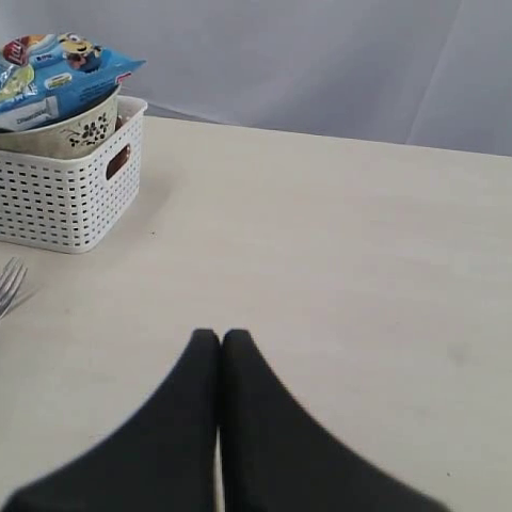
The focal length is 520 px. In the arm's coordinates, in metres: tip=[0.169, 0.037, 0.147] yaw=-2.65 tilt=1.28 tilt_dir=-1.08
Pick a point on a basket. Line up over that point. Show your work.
Basket: pixel (4, 187)
Spot straight below the gripper: below the image
Gap right in the image ≈ -0.155 m
Gap up in the image ≈ 0.278 m
Image right, in the arm's axes = (cos(yaw), sin(yaw)) = (cos(-2.65), sin(-2.65)) = (-0.882, -0.472)
Image up, in the arm's axes = (-sin(yaw), cos(yaw)) = (0.472, -0.882)
Move = gap right × image right + gap up × image up = -0.155 × (-0.882, -0.472) + 0.278 × (0.472, -0.882) = (0.268, -0.172) m
Target = tip + move = (0.169, 0.037) + (0.268, -0.172) = (0.437, -0.135) m
Distance to move = √(0.268² + (-0.172)²) = 0.318 m
Lined up already (within 0.02 m)? 0.318 ≥ 0.02, so no
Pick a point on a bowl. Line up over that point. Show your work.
Bowl: pixel (53, 133)
Spot straight below the gripper: below the image
Gap right in the image ≈ -0.109 m
Gap up in the image ≈ 0.279 m
Image right, in the arm's axes = (cos(yaw), sin(yaw)) = (cos(-2.65), sin(-2.65)) = (-0.882, -0.472)
Image up, in the arm's axes = (-sin(yaw), cos(yaw)) = (0.472, -0.882)
Move = gap right × image right + gap up × image up = -0.109 × (-0.882, -0.472) + 0.279 × (0.472, -0.882) = (0.228, -0.195) m
Target = tip + move = (0.169, 0.037) + (0.228, -0.195) = (0.397, -0.158) m
Distance to move = √(0.228² + (-0.195)²) = 0.300 m
Lined up already (within 0.02 m)? 0.300 ≥ 0.02, so no
